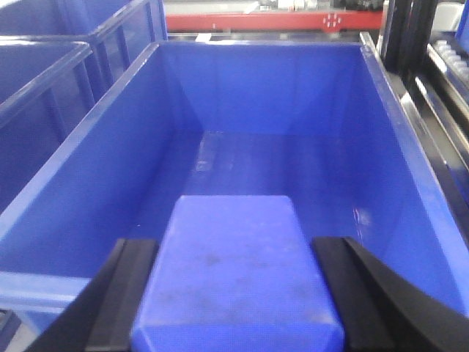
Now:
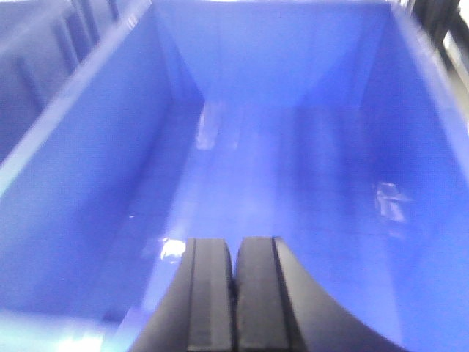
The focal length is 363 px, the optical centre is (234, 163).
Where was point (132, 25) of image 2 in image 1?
[141, 63]
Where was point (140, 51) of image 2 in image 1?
[149, 86]
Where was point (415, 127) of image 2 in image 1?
[379, 143]
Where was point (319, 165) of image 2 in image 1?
[303, 183]
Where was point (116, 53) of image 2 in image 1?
[130, 86]
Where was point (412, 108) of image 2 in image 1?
[376, 129]
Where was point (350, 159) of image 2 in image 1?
[331, 178]
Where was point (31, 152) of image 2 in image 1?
[64, 158]
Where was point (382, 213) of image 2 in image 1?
[358, 222]
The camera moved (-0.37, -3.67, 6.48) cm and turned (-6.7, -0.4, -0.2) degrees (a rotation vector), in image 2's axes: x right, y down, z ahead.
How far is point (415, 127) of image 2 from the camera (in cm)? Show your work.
Match in image 1: (379, 143)
Lens distortion: small
With the camera's turn undone = (379, 143) rotated by (6.7, 0.4, 0.2) degrees = (384, 100)
Shift in x = 384 − 415 = -31 px
Pixels from centre = 384 − 234 = 150 px
Depth = (focal length × move right − pixels from centre × move ahead) / shift = (363 × (-0.37) − 150 × 6.48) / (-31) = (-134.31 − 972) / (-31) = -1106.31 / (-31) = 35.7 cm
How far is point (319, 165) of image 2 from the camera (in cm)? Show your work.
Match in image 1: (303, 183)
Lens distortion: small
With the camera's turn undone = (303, 183) rotated by (6.7, 0.4, 0.2) degrees = (306, 141)
Shift in y = 141 − 165 = -24 px
Pixels from centre = 141 − 163 = -22 px
Depth = (focal length × move down − pixels from centre × move ahead) / shift = (363 × (-3.67) − (-22) × 6.48) / (-24) = (-1332.21 − (-142.56)) / (-24) = -1189.65 / (-24) = 49.6 cm
